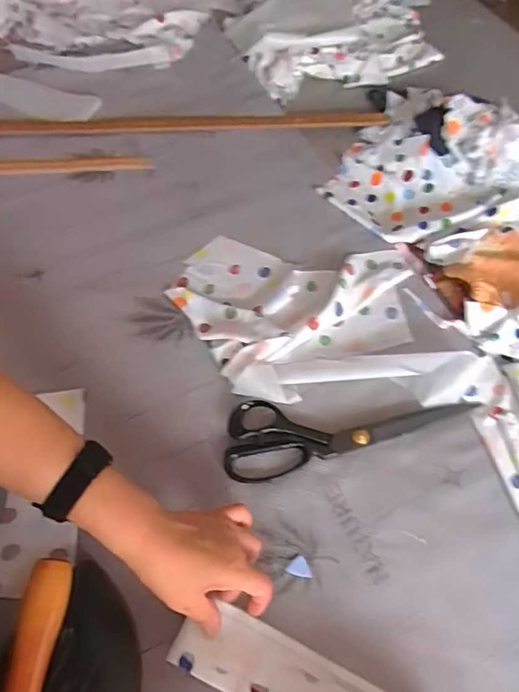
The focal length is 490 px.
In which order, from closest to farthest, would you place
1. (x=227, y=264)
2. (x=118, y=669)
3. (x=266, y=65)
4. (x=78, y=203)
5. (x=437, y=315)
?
(x=118, y=669), (x=437, y=315), (x=227, y=264), (x=78, y=203), (x=266, y=65)

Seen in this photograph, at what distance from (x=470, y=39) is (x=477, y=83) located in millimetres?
86

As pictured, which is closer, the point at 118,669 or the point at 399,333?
the point at 118,669

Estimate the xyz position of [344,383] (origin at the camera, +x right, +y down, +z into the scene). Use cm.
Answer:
(10.2, 4.7, 58.1)

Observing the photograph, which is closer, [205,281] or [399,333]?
[399,333]

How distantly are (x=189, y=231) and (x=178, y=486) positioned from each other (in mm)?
396

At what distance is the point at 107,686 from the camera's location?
422mm

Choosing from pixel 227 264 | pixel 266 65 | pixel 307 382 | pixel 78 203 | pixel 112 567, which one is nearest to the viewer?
pixel 112 567

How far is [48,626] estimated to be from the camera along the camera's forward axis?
0.36 meters

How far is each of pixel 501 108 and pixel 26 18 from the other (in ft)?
3.13

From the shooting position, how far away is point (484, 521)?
491 mm

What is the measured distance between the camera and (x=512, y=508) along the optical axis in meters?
0.49

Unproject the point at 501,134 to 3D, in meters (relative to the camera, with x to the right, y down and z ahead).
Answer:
(0.369, -0.318, 0.770)

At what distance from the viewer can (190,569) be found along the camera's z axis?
39.2 centimetres

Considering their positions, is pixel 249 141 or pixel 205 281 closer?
pixel 205 281

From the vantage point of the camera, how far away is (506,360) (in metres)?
0.62

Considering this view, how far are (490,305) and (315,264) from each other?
0.24 m

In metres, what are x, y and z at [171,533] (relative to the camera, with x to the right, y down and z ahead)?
(-0.074, 0.159, 0.401)

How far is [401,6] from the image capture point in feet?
3.79

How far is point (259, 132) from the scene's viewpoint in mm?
880

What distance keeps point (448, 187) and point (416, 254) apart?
16.8cm

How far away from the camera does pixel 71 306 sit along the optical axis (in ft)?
2.21

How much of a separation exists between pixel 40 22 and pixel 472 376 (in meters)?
1.09
